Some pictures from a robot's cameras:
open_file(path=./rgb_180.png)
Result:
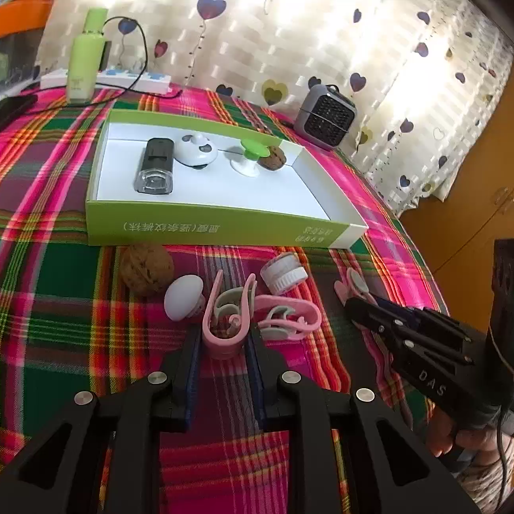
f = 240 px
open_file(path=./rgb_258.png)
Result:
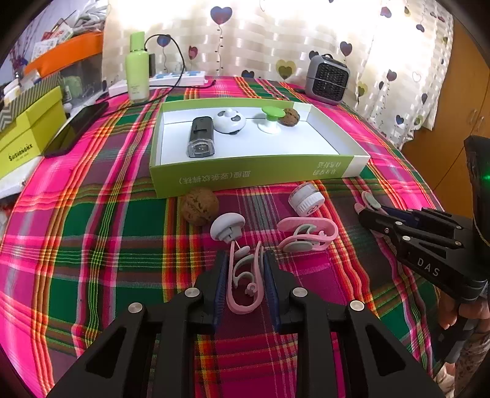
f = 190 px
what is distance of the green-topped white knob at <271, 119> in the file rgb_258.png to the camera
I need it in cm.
23.3 cm

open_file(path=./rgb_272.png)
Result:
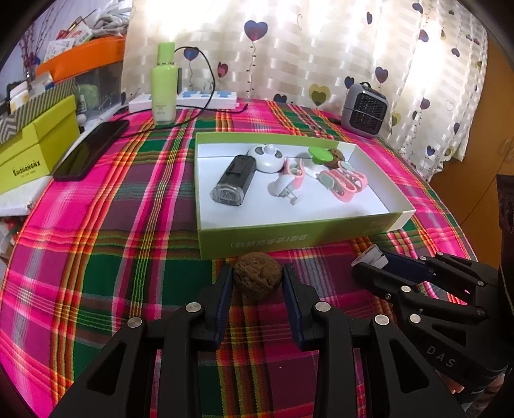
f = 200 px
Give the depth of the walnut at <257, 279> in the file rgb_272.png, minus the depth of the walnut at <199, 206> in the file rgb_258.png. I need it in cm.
-2.0 cm

